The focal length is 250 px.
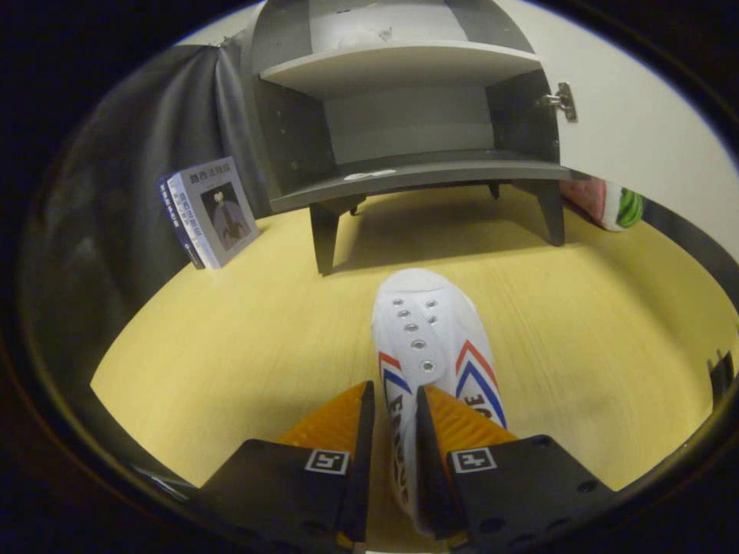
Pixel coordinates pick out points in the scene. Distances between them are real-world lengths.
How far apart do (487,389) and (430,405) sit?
0.040 meters

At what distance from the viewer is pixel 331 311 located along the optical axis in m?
0.279

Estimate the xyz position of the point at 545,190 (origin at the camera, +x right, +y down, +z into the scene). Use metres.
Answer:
(0.225, -0.135, 0.253)

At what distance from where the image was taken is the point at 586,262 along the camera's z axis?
239 mm

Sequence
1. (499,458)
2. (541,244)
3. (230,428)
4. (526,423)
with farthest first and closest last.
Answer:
1. (541,244)
2. (230,428)
3. (526,423)
4. (499,458)

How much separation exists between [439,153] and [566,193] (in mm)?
296

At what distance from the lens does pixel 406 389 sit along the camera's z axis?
0.129m

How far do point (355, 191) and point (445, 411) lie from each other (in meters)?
0.227

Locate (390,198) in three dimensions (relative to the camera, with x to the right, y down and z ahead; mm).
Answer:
(46, -215, 572)

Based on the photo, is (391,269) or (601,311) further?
(391,269)

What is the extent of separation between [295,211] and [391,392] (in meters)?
0.665

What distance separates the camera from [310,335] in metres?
0.252

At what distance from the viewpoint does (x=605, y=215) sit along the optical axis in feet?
0.879

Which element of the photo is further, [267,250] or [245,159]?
[245,159]

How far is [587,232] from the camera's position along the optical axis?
0.297 metres

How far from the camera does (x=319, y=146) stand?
0.372 meters

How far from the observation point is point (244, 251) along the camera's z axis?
0.513 m

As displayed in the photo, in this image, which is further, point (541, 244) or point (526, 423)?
point (541, 244)

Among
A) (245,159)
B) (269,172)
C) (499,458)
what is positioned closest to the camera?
(499,458)

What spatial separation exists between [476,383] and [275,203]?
265mm

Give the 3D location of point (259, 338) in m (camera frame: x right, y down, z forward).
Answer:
(-0.128, 0.078, 0.264)

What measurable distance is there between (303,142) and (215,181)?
0.256 metres

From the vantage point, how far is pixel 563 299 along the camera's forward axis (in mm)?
203
